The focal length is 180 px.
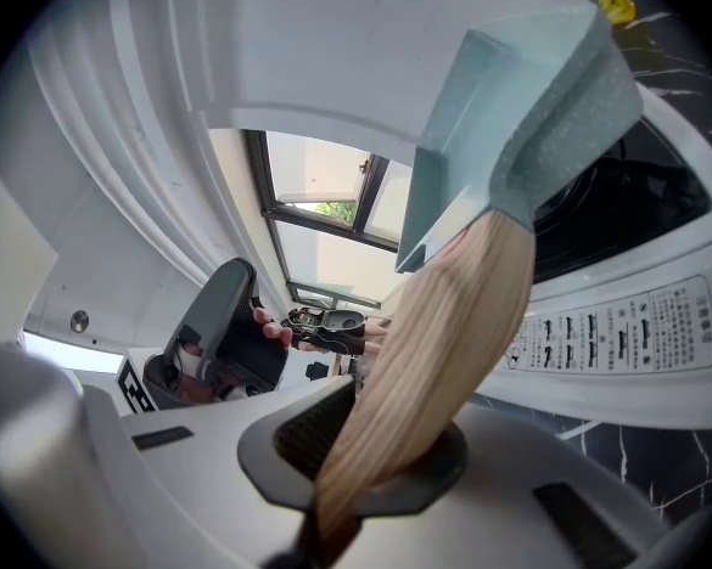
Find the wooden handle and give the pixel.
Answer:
(438,336)

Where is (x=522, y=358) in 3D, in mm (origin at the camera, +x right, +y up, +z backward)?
(122, -54, -100)

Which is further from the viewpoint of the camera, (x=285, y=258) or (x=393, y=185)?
(x=285, y=258)

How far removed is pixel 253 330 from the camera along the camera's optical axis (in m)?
0.161

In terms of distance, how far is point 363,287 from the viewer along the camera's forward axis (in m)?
2.776

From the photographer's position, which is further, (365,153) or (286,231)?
(286,231)

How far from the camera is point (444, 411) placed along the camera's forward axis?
0.047 meters

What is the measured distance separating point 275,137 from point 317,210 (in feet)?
2.325

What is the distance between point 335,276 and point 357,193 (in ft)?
4.417

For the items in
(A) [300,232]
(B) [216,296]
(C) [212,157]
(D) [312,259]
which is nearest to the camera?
(B) [216,296]

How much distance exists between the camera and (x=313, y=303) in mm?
3645

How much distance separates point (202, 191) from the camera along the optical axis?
3.264ft

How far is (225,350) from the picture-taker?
0.152 metres

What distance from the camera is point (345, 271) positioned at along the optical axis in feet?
7.999

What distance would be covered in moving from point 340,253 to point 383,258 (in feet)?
1.628

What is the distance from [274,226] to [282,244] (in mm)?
349

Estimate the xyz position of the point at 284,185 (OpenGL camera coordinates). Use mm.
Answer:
(-617, 850, -1426)

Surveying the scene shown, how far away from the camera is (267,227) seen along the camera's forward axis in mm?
1749
